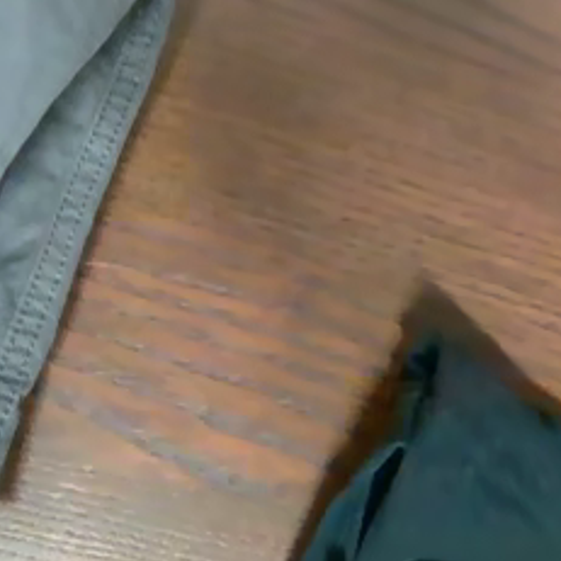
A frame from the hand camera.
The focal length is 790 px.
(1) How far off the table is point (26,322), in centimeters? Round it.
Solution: 3cm.
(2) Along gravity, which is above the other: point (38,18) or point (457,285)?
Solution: Point (38,18).
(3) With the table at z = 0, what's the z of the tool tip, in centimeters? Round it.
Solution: 21cm.
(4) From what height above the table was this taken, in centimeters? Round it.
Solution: 31cm.
